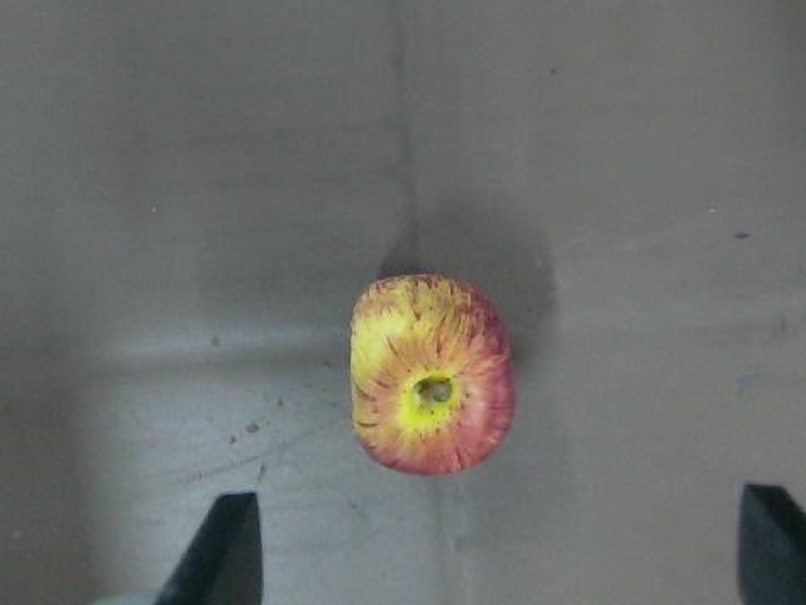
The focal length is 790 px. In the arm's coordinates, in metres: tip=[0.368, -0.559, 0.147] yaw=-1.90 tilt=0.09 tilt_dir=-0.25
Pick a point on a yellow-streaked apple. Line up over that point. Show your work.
Yellow-streaked apple: at (430, 361)
Spot straight below the gripper: (478, 399)
Gap right in the image ≈ -0.015 m
Gap up in the image ≈ 0.013 m
Image right, in the arm's axes = (cos(yaw), sin(yaw)) = (cos(-1.90), sin(-1.90)) = (-0.323, -0.946)
Image up, in the arm's axes = (-sin(yaw), cos(yaw)) = (0.946, -0.323)
Move = gap right × image right + gap up × image up = -0.015 × (-0.323, -0.946) + 0.013 × (0.946, -0.323) = (0.017, 0.010) m
Goal = tip + move = (0.368, -0.559) + (0.017, 0.010) = (0.385, -0.549) m
Distance to move = √(0.017² + 0.010²) = 0.01972 m
Lined up already (within 0.02 m)? 0.01972 < 0.02, so yes
